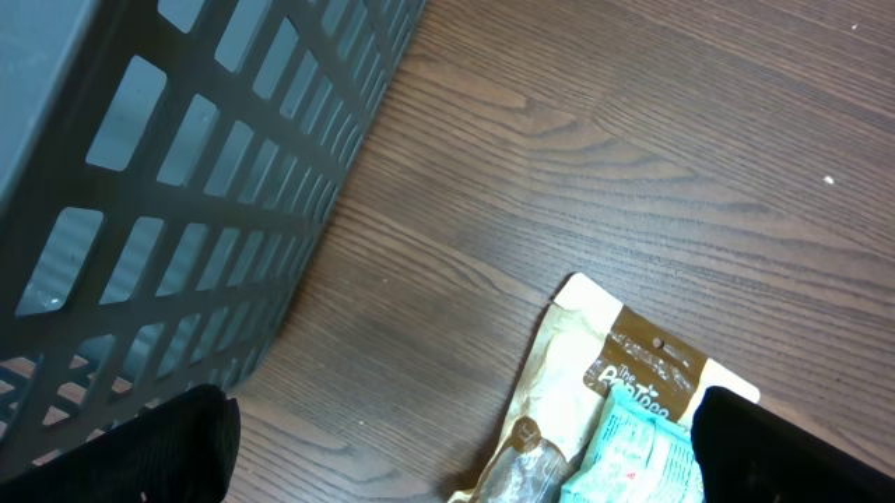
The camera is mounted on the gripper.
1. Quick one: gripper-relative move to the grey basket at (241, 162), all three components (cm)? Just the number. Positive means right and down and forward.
-7.8, -2.8, 9.6
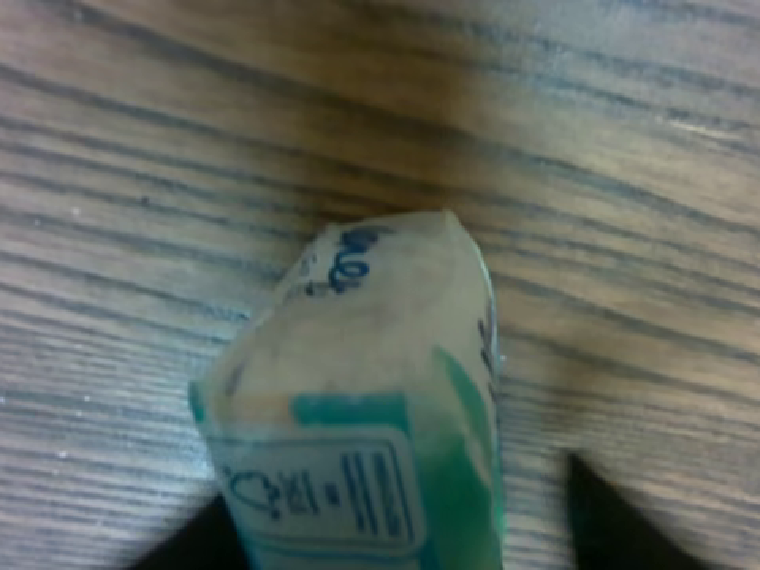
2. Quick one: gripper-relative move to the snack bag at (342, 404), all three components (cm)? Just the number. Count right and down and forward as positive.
-1.0, -3.5, -2.6
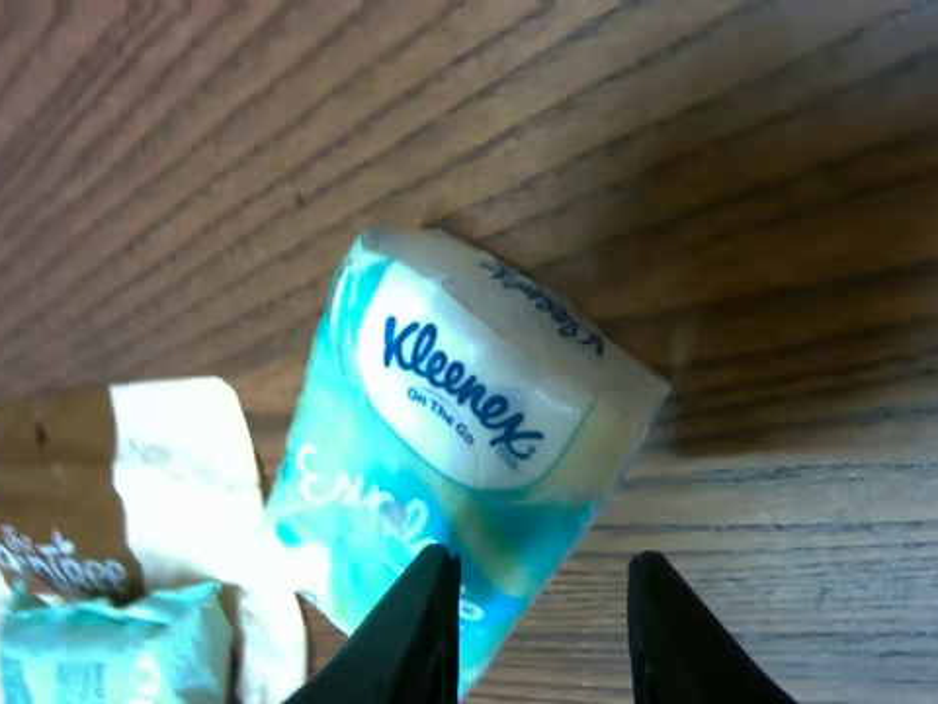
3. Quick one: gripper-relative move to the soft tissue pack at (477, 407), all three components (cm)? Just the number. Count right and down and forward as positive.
-1.2, -2.5, 0.9
